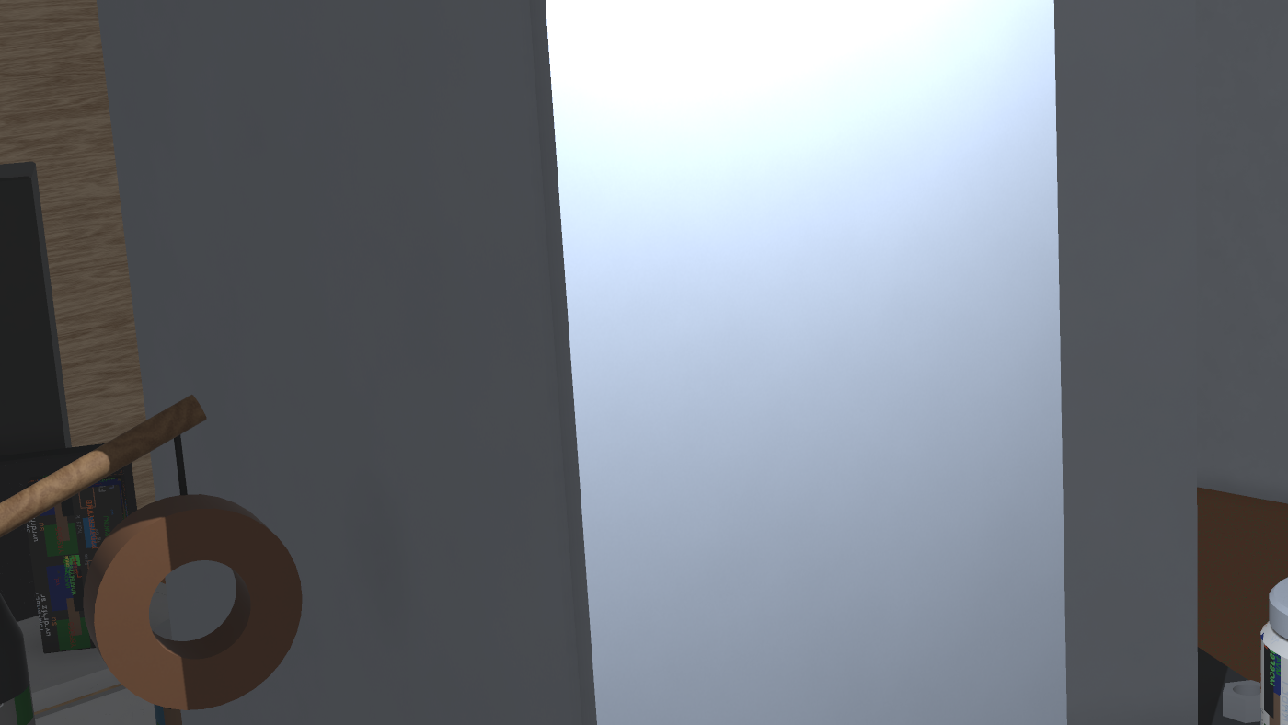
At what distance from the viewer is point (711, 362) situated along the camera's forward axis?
0.59 metres

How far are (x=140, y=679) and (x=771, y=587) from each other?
0.652 ft

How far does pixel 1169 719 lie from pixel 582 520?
607 millimetres

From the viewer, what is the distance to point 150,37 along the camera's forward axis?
0.79 metres

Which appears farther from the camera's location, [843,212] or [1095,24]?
[1095,24]

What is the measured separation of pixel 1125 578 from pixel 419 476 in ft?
1.73

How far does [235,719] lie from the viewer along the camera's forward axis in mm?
840

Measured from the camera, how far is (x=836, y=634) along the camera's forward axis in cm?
63.5

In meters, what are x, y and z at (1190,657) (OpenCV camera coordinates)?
(0.284, 0.154, 1.085)

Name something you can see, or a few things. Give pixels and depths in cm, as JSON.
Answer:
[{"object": "nut", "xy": [1242, 701], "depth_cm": 112.3}]

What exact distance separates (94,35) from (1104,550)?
3.10 m

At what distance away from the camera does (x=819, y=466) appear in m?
0.62

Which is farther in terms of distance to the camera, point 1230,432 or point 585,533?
point 1230,432

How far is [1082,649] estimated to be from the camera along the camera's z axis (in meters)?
1.07

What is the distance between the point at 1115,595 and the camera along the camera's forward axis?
1067 mm

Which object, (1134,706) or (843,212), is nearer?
(843,212)

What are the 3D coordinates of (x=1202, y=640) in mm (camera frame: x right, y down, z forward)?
(886, 441, 3301)

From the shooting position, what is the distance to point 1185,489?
106.4cm
